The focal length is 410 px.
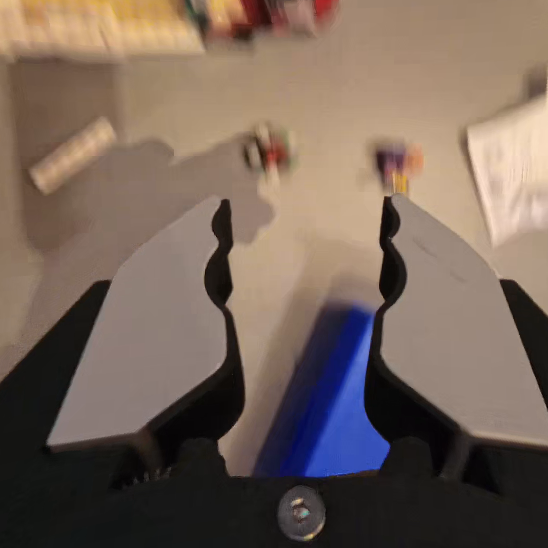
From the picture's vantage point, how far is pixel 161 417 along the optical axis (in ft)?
0.227

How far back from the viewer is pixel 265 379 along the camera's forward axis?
0.991 feet

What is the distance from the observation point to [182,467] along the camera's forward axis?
62mm

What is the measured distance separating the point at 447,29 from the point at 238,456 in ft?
1.092

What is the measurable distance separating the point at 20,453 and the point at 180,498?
2.7 centimetres

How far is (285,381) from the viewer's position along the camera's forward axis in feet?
1.007

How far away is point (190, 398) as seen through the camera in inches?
2.81

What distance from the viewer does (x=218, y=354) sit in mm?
78

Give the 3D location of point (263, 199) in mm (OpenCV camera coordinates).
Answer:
(-6, -49, 262)

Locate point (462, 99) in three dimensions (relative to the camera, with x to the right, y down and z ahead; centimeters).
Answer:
(13.6, -12.6, 27.3)

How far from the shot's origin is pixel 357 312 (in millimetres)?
291

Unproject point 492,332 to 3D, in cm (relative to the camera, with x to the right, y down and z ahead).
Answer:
(4.2, 1.1, 7.7)

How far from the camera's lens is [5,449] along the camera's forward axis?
0.221 feet

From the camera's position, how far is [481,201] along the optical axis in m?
0.301
